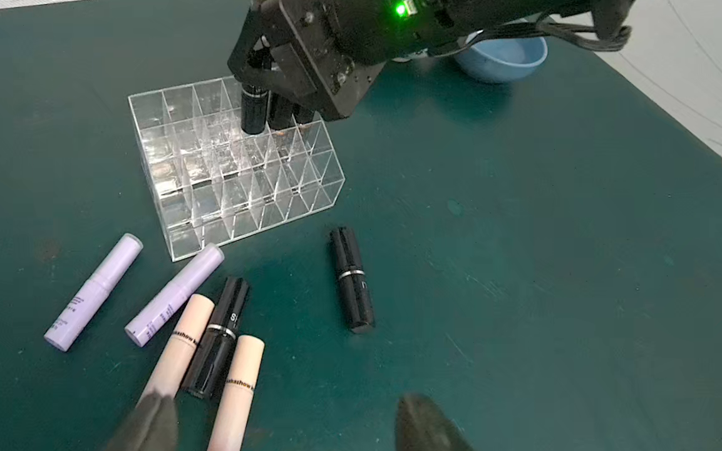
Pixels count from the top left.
estimated depth of the pink lipstick near (229, 421) (meters) = 0.253
the upright black lipstick near (256, 109) distance from lens (meters) = 0.260
depth of the spot at (211, 231) (meters) = 0.320
depth reading for the spot at (587, 401) (meters) = 0.354
further back: the spot at (48, 261) or the spot at (19, 3) = spot at (19, 3)
straight-line distance the spot at (211, 231) to the pink lipstick near (229, 421) (meters) = 0.131
the spot at (217, 349) depth value (meters) = 0.269
straight-line distance the spot at (94, 143) to the upright black lipstick near (256, 109) (meters) = 0.173
